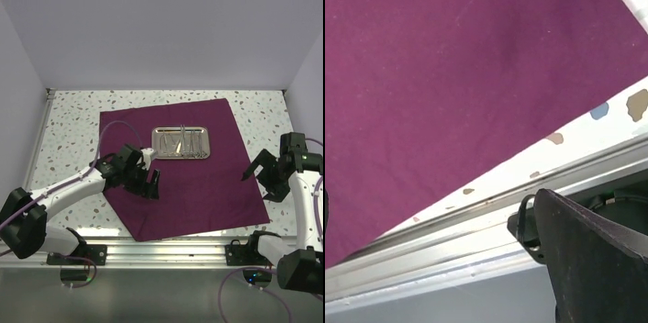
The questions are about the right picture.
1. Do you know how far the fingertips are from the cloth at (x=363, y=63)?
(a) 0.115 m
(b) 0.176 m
(b)
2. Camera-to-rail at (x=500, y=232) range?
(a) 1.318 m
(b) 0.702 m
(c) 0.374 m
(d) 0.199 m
(c)
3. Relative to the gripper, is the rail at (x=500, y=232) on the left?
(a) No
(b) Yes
(a)
